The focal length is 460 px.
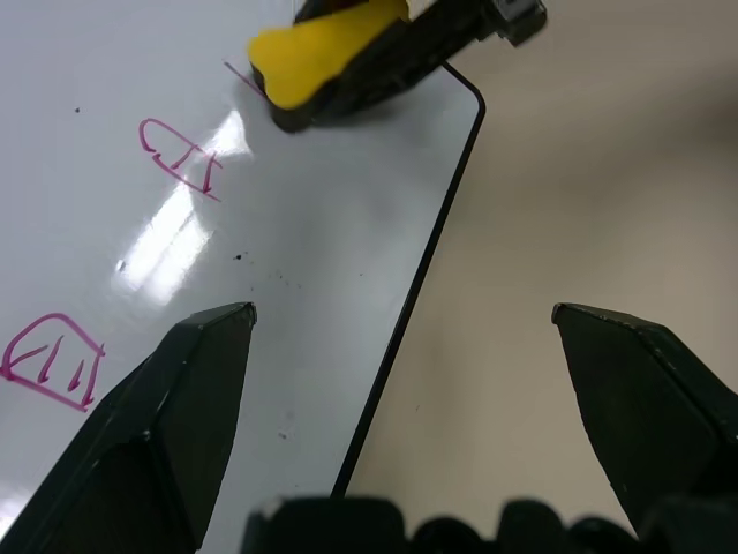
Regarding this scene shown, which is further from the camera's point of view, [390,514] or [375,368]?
[375,368]

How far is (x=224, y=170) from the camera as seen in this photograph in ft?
0.536

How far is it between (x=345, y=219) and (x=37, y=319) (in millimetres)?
109

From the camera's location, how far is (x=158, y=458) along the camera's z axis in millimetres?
59

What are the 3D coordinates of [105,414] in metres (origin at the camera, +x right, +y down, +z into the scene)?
(-0.036, 0.019, 0.062)

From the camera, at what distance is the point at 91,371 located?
12.2cm

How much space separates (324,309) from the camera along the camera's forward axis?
0.169 metres

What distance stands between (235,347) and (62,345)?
0.061m

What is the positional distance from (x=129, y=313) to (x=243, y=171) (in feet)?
0.217

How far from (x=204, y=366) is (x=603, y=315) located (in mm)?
73

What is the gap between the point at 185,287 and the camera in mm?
143

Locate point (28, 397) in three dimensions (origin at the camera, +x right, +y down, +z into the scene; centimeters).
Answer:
(-8.6, 3.0, 11.4)

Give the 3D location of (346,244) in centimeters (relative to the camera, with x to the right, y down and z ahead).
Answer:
(-0.9, -1.4, 18.3)

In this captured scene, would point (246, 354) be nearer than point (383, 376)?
Yes

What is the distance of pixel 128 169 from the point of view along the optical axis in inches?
5.67

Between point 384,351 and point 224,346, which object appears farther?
point 384,351

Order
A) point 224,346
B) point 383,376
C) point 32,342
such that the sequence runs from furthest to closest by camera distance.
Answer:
1. point 383,376
2. point 32,342
3. point 224,346

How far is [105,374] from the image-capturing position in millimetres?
124

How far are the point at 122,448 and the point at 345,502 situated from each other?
0.029 m

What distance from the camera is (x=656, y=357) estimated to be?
7.0 cm

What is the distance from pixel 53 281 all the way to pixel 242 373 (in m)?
0.067

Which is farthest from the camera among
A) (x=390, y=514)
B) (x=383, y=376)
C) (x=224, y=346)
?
(x=383, y=376)

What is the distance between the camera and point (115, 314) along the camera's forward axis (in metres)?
0.129
